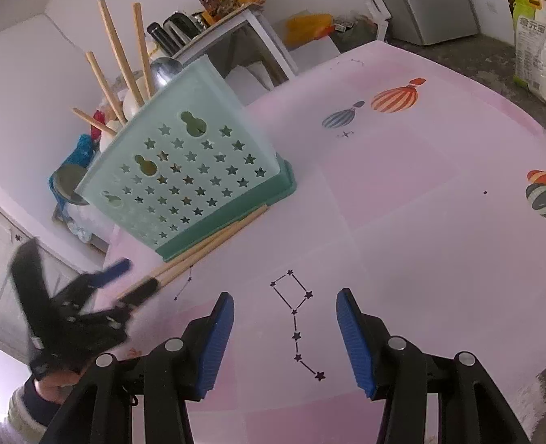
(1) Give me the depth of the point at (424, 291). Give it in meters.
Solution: Looks like 0.115 m.
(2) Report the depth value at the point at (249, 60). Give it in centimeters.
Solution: Depth: 147.3 cm.
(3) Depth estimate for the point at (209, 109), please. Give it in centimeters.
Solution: 16.9 cm.
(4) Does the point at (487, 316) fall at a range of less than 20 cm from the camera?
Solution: Yes
